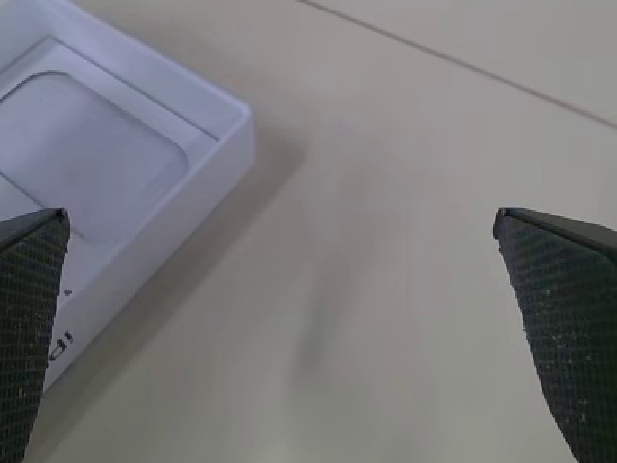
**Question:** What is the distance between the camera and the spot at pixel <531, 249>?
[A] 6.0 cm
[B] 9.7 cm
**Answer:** [B] 9.7 cm

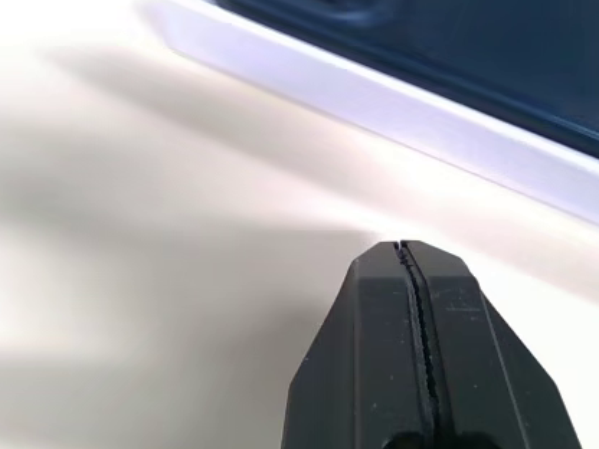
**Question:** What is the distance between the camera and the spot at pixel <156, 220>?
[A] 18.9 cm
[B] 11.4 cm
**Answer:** [B] 11.4 cm

